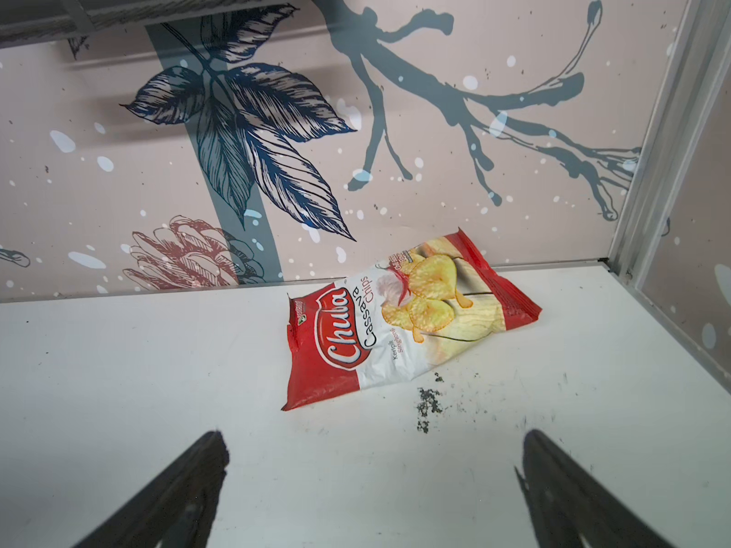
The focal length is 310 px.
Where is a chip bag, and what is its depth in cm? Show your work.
Position in the image: (388, 322)
Opposite edges: (372, 267), (419, 375)
Size in pixels = sqrt((419 - 372)^2 + (375 - 267)^2) = 118 px
Actual size ≈ 14.3 cm
Depth = focal length * actual size / size in pixels = 310 * 14.3 / 118 = 37.6 cm
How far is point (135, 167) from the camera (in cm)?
48.7
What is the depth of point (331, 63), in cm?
40.4
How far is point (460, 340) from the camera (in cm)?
32.8
